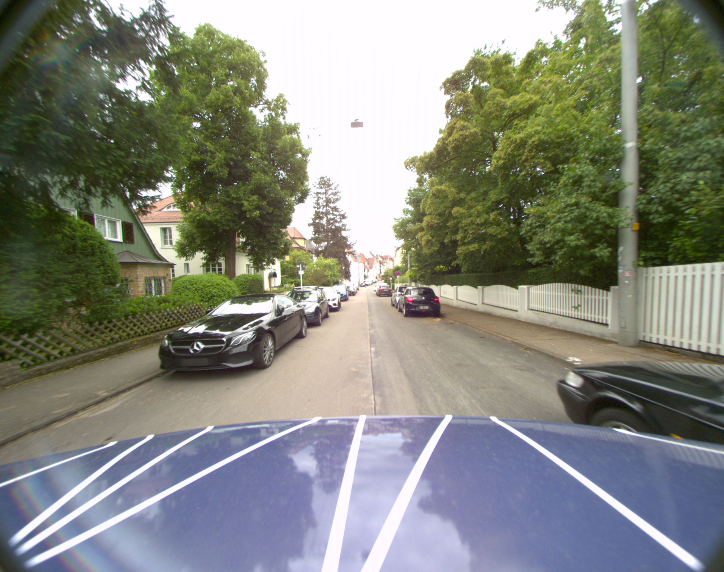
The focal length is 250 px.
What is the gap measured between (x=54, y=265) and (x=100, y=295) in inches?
49.8

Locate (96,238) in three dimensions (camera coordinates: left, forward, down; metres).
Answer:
(8.93, 8.50, -1.67)

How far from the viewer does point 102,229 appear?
11.6 metres

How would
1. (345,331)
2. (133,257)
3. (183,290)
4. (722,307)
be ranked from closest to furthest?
1. (722,307)
2. (345,331)
3. (183,290)
4. (133,257)

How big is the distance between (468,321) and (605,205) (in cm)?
599

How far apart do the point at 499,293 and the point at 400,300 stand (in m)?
5.22

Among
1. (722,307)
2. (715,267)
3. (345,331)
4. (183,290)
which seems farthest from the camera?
(183,290)

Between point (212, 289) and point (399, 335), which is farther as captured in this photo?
point (212, 289)

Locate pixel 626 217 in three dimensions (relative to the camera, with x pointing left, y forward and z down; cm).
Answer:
(-510, 494, -139)

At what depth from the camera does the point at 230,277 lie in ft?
62.3

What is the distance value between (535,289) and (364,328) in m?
6.30

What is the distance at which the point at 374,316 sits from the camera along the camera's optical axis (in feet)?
44.1

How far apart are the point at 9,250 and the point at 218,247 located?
15364 mm

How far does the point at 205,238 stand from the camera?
62.3ft

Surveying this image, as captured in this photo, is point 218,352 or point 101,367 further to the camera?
point 101,367

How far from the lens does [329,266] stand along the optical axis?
38.0m

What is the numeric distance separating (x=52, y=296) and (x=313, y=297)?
7.82 metres

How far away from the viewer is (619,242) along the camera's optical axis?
564cm

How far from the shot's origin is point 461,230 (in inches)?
415

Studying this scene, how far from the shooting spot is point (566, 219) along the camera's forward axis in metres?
6.04

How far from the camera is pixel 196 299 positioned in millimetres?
9320

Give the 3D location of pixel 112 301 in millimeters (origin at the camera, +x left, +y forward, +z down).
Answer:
(6099, 6185, 302)

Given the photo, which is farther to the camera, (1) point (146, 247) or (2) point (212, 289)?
(1) point (146, 247)
